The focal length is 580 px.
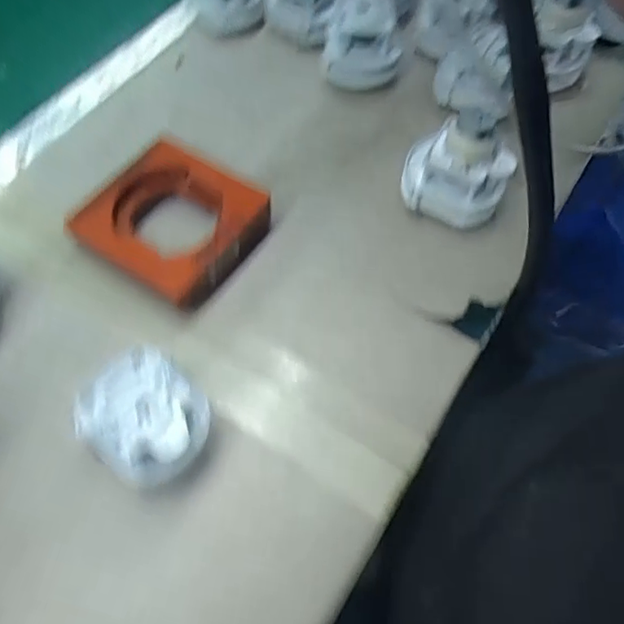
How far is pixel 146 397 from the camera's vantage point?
0.297 meters

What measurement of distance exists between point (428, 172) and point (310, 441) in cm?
19.3

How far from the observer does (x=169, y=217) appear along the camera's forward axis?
0.381 m

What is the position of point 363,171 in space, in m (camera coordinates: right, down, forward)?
(0.042, -0.114, 0.474)

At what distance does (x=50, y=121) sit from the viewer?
448mm

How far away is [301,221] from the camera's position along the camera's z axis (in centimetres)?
41.8

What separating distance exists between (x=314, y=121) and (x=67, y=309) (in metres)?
0.238

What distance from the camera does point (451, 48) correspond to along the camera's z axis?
1.533 ft

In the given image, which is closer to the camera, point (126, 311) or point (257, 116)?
point (126, 311)

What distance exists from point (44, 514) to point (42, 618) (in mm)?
50

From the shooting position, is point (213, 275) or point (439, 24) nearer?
point (213, 275)

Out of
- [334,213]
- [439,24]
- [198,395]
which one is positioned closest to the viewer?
[198,395]

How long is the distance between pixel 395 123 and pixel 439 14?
10.0 centimetres

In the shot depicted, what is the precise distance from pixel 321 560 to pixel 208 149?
0.326 metres

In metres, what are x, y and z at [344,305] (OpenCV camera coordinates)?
(0.021, -0.005, 0.386)

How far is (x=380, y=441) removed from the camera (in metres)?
0.341

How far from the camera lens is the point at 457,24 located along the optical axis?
46.1 centimetres

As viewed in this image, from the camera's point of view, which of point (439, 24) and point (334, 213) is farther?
point (439, 24)

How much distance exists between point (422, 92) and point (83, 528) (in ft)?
1.284

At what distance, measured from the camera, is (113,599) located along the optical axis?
0.299 meters

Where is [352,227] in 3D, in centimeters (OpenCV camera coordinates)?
(3.0, -6.2, 42.9)

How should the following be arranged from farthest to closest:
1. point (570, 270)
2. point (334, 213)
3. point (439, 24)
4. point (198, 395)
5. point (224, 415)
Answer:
point (570, 270)
point (439, 24)
point (334, 213)
point (224, 415)
point (198, 395)

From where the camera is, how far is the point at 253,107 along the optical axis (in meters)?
0.466
